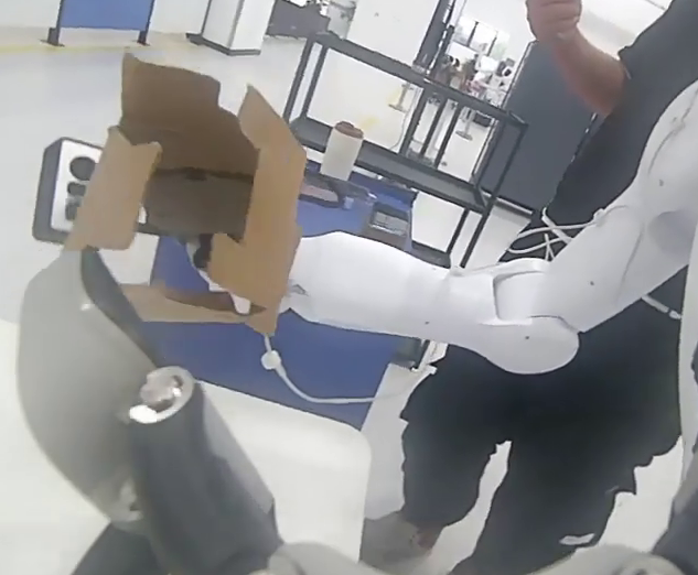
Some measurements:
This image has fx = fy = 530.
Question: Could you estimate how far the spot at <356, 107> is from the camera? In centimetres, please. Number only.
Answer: 648

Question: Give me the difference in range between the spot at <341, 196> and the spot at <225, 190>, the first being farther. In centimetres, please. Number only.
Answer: 100

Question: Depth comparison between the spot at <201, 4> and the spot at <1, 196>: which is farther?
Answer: spot at <201, 4>

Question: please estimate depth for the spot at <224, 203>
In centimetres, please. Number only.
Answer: 23

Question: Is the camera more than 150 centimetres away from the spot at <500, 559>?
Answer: no

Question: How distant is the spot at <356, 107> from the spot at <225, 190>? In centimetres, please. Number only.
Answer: 661

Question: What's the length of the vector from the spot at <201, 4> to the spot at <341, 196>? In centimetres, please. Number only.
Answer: 612

